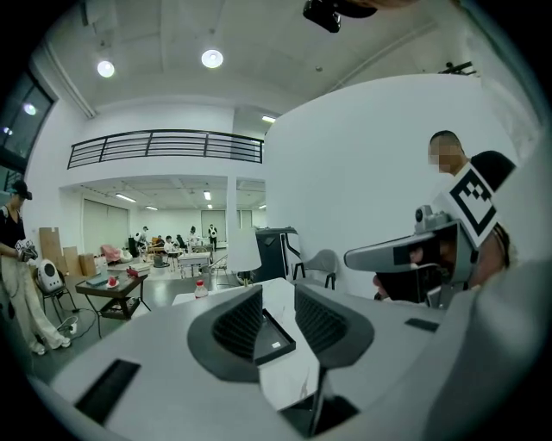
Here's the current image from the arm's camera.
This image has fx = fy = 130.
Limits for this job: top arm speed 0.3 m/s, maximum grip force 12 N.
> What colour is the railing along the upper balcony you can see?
Black
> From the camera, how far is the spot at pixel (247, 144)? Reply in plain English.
The camera is 3.32 m from the spot at pixel (247, 144).
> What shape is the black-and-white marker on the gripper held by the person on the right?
The marker is a square, tilted at an angle.
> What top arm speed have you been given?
0.3 m/s
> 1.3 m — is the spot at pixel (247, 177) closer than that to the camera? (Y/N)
N
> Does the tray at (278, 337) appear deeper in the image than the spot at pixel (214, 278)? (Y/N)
N
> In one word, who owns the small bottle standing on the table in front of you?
Unknown
